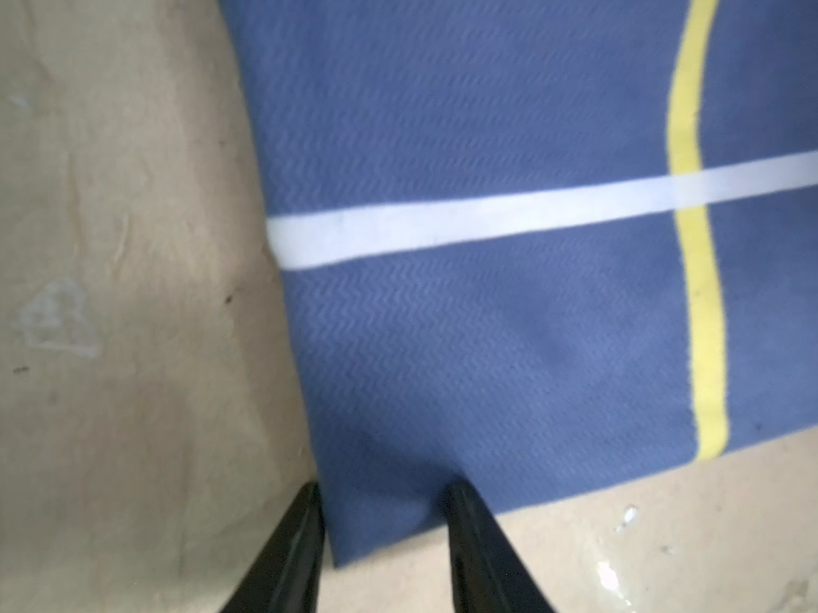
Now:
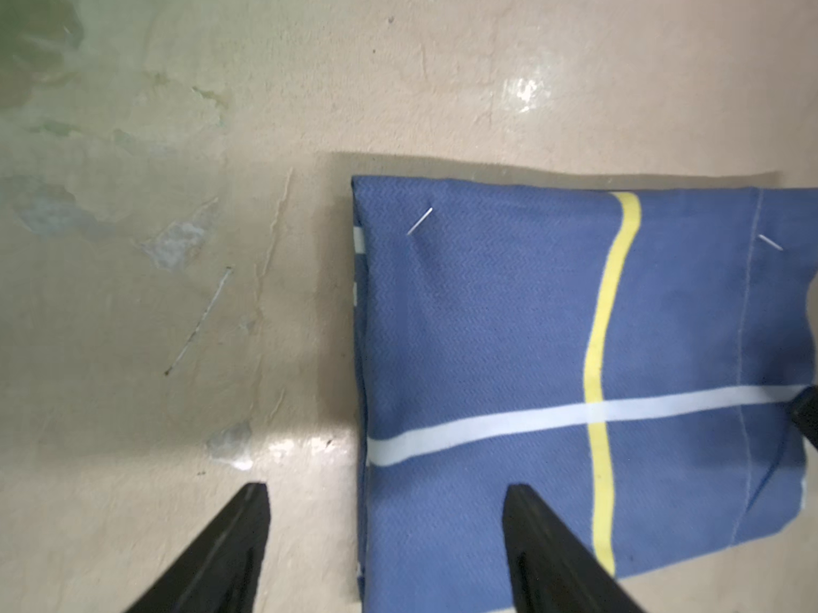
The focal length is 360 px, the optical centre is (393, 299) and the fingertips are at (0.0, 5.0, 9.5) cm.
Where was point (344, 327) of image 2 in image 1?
[212, 88]
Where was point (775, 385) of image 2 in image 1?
out of view
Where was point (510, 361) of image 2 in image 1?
[540, 92]
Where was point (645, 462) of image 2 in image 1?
[778, 263]
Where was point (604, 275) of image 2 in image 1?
out of view
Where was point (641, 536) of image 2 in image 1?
[773, 386]
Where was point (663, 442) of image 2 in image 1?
[809, 228]
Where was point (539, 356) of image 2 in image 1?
[591, 86]
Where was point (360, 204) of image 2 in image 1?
out of view
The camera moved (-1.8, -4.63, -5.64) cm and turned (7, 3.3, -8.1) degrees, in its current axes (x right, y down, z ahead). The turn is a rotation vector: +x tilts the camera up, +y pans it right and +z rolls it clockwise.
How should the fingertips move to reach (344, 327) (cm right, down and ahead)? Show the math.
In image 1: (212, 88)
Lens distortion: small
With the camera's turn undone = (212, 88) rotated by (-7, -3.3, 8.1) degrees = (226, 115)
Disparity in y = 115 - 327 = -212 px
Pixels from centre = 115 - 299 = -184 px
Depth = (focal length * move down - pixels from centre * move ahead) / disparity = (360 * (-4.63) - (-184) * (-5.64)) / (-212) = (-1666.8 - 1037.76) / (-212) = -2704.56 / (-212) = 12.8 cm
Right of the camera = (x - centre x) * depth / focal length = (344 - 393) * 12.8 / 360 = -1.7 cm
Down from the camera = (y - centre y) * depth / focal length = (327 - 299) * 12.8 / 360 = 1.0 cm
Offset = (right, down, depth) - fingertips = (-1.7, 1.0, 12.8) - (0.0, 5.0, 9.5) = (-1.7, -4.0, 3.3) cm
Is that point where the fingertips would close? no
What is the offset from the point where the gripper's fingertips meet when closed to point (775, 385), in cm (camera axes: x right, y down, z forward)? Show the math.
In image 1: out of view, so can't triangulate
Depth by eye ~ 16.7 cm
Right of the camera ~ 17.8 cm
Down from the camera ~ 3.8 cm
Offset = (right, down, depth) - fingertips = (17.8, 3.8, 16.7) - (0.0, 5.0, 9.5) = (17.8, -1.2, 7.2) cm
Is that point where the fingertips would close? no
